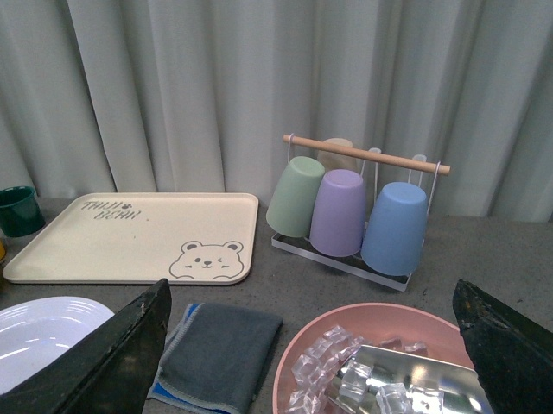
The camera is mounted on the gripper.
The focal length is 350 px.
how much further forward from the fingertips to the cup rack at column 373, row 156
The gripper's remaining advance to be level with the cup rack at column 373, row 156 is 40.8cm.
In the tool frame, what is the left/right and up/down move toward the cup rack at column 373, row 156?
The alignment correction needed for the cup rack at column 373, row 156 in the gripper's own frame is 13.4cm right and 11.6cm down.
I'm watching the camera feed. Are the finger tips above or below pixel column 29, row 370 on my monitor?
The finger tips appear above pixel column 29, row 370 in the shot.
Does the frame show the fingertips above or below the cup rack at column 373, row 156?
In the frame, the fingertips are below the cup rack at column 373, row 156.
